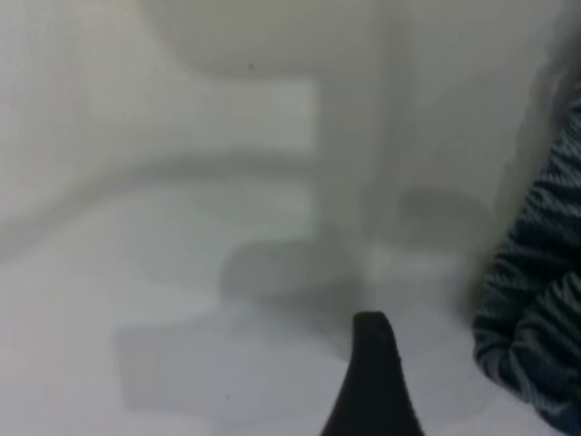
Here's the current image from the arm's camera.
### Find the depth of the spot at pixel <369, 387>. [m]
0.095 m.

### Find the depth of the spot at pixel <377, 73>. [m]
0.140 m.

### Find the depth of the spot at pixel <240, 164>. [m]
0.143 m.

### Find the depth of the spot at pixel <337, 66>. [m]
0.140 m.

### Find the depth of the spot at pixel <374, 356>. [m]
0.104 m.

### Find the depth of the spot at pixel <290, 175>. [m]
0.144 m.

